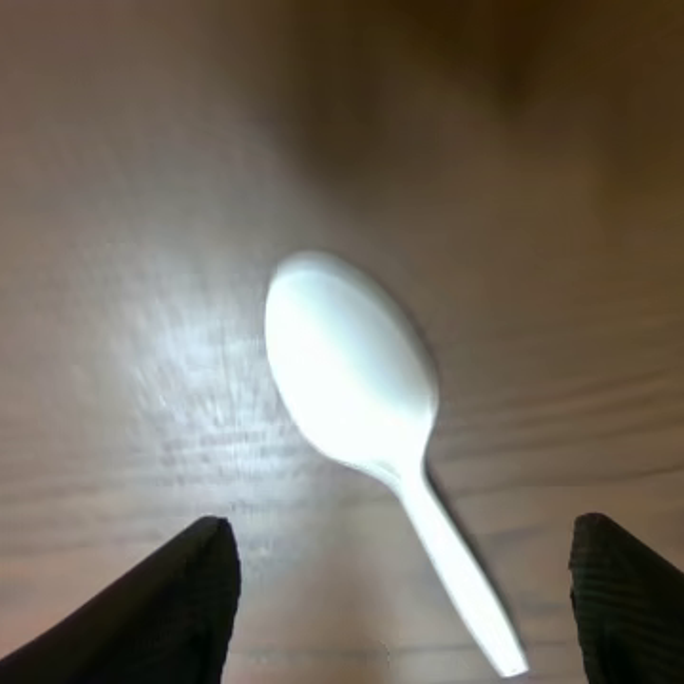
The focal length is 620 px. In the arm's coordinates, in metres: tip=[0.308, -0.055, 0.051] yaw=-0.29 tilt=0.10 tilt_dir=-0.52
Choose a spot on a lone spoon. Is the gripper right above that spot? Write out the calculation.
Lone spoon: pixel (352, 371)
Going straight down, the gripper lands at: (367, 353)
Error right in the image ≈ -0.004 m
Error up in the image ≈ -0.005 m
Image right, in the arm's axes = (cos(yaw), sin(yaw)) = (cos(-0.29), sin(-0.29)) = (0.958, -0.286)
Image up, in the arm's axes = (-sin(yaw), cos(yaw)) = (0.286, 0.958)
Move = error right · image right + error up · image up = -0.004 · (0.958, -0.286) + (-0.005) · (0.286, 0.958) = (-0.005, -0.004) m
New position = tip + move = (0.308, -0.055) + (-0.005, -0.004) = (0.303, -0.059) m
Distance to move = √((-0.005)² + (-0.004)²) = 0.006 m
Lined up (within 0.02 m)? 0.006 < 0.02, so yes
